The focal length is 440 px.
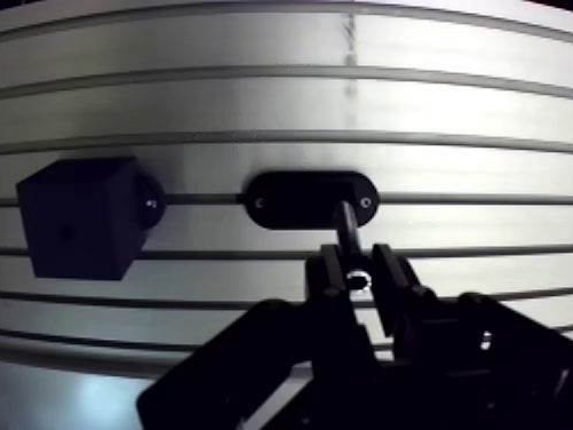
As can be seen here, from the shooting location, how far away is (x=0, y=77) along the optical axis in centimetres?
30.4

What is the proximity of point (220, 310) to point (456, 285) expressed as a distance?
0.22 metres

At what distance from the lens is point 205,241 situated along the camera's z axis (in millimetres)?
361

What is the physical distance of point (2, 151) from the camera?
33.4 centimetres

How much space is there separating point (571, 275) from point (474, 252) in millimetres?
126

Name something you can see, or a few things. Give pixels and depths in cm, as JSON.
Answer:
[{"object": "dark block", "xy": [79, 217], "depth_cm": 27.7}, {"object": "low black oval plate", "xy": [305, 197], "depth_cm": 33.6}, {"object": "bolt", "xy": [347, 221], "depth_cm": 19.6}]

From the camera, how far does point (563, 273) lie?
380mm

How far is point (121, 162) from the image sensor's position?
31.1 cm

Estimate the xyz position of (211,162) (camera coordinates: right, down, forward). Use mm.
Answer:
(-59, -40, 337)

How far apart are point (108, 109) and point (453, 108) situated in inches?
10.74

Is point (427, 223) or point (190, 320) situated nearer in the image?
point (427, 223)

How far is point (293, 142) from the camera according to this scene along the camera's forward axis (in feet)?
1.09

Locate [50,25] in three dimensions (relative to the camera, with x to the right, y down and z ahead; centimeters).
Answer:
(-19.2, -15.6, 29.7)

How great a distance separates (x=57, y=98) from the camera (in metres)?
0.31

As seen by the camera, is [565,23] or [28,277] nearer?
[565,23]

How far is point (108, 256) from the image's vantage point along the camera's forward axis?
0.941 feet
